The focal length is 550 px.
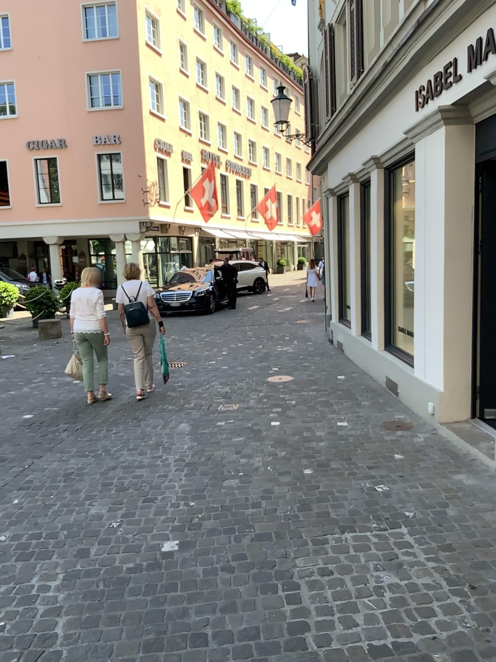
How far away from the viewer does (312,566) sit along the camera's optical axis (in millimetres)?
2799

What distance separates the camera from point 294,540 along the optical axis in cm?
307

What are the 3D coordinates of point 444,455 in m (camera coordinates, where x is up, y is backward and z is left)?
(-0.94, -4.14, -1.46)

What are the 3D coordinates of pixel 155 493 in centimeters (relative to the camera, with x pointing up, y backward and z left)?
(-113, -381, 65)

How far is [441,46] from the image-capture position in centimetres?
428

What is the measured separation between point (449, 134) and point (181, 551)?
3.69m

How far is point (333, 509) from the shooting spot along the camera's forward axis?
3.40 m

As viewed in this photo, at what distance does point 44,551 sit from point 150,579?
75 cm

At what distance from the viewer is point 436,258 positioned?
475cm

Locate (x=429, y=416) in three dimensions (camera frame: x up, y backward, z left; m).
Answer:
(-0.79, -4.99, -1.62)

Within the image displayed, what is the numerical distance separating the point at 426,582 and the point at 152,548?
146 cm

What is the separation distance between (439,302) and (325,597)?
2.92 metres

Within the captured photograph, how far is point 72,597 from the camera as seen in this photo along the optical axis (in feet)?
8.84

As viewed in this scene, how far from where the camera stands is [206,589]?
267cm

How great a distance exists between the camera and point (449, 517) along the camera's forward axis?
3.20 meters

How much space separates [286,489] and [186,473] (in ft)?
2.72

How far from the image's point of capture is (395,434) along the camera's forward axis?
15.3 ft
